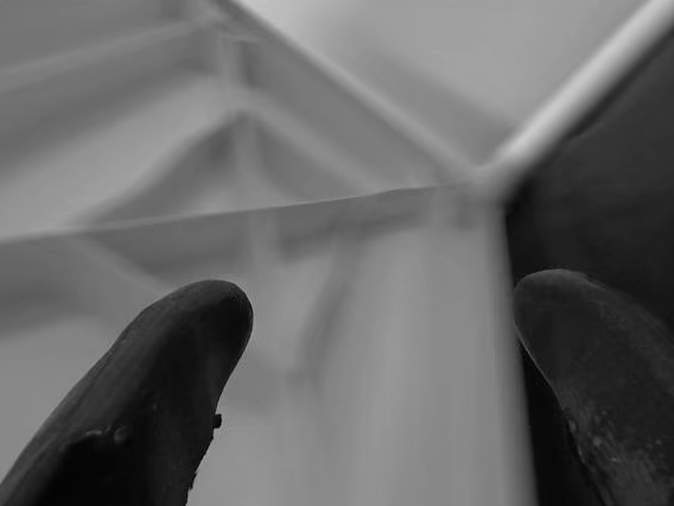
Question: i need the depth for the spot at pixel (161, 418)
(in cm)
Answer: roughly 6.5 cm

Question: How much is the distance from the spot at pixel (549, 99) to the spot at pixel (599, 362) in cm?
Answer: roughly 51.6 cm

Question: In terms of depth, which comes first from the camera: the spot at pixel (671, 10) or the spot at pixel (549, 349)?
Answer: the spot at pixel (549, 349)

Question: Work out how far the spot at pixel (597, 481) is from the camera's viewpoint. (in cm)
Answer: roughly 7.0 cm

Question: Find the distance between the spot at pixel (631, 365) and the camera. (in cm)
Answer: roughly 6.7 cm

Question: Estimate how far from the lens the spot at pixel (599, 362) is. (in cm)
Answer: roughly 7.3 cm

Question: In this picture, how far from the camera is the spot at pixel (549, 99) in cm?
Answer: roughly 51.6 cm

